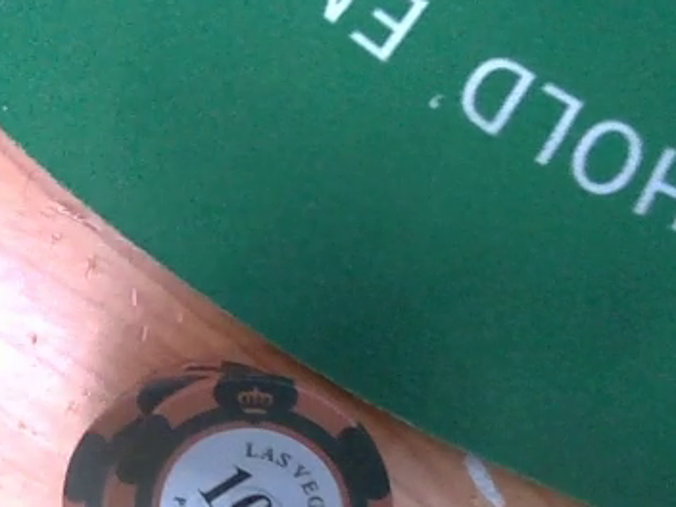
camera depth of the point at x=463, y=369 (m) = 0.116
direct distance the point at x=671, y=438–the point at x=651, y=210 (m) = 0.035
the point at x=139, y=294 depth (from camera) (m) = 0.115
Distance (the point at x=419, y=258, the point at x=271, y=200) (m) = 0.024
the point at x=419, y=258 z-depth (m) = 0.114
distance camera to the point at x=651, y=210 (m) = 0.114
